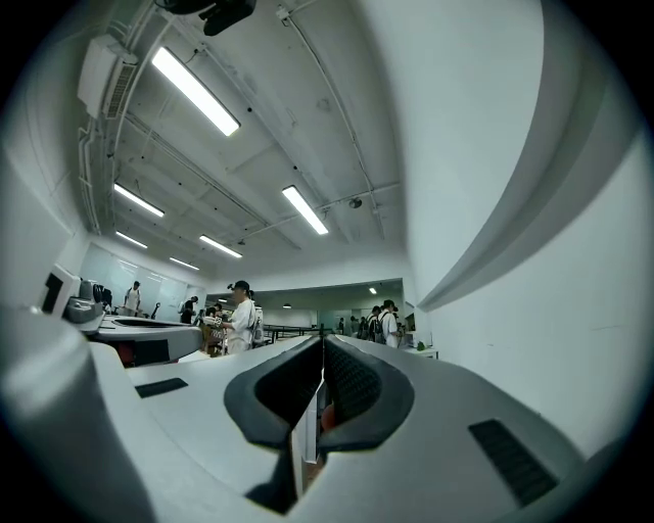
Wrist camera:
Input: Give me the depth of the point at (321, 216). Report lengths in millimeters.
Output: 3010 millimeters
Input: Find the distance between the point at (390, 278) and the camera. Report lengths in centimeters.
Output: 315.3 centimeters
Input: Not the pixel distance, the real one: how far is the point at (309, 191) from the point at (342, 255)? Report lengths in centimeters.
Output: 181.4 centimeters
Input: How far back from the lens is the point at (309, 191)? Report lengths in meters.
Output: 2.672 meters
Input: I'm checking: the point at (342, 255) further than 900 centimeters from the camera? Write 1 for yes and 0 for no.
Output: 0
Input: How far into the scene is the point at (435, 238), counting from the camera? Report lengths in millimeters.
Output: 1058 millimeters
